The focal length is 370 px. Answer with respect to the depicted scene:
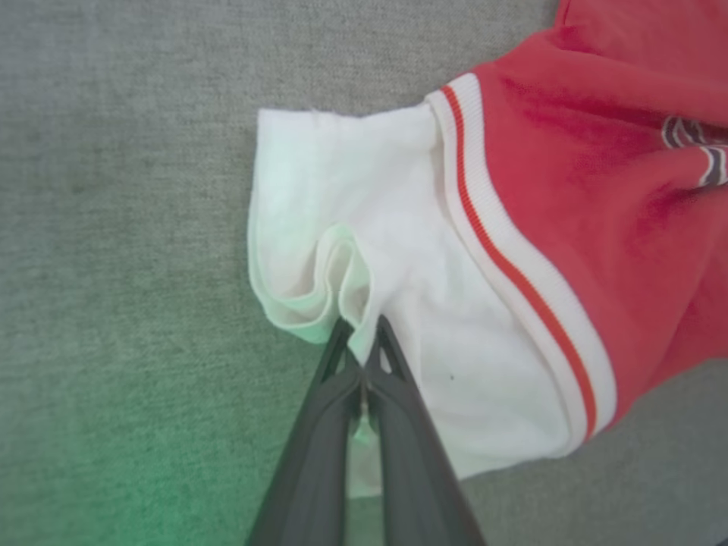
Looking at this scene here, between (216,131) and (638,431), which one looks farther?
(638,431)

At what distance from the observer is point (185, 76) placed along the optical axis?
10.3 cm

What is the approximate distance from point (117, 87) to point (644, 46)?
193 millimetres

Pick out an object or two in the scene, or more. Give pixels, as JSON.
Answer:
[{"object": "white sleeve", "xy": [378, 228]}]

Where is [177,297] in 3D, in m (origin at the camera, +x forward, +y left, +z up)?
(0.098, 0.049, -0.007)

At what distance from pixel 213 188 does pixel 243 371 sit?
0.051 m

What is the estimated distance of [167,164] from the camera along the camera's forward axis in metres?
0.100

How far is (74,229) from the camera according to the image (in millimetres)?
94

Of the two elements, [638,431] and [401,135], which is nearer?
[401,135]

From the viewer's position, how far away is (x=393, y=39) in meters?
0.119

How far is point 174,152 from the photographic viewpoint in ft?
0.329

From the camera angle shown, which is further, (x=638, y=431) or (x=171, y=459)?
(x=638, y=431)

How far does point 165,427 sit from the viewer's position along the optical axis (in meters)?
0.097

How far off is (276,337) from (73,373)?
0.165 ft

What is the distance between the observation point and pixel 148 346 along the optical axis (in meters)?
0.096

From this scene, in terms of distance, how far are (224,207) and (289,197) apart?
20mm

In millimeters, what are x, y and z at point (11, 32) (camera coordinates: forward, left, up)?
(95, 96, 66)

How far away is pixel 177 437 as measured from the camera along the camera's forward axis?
0.098 m
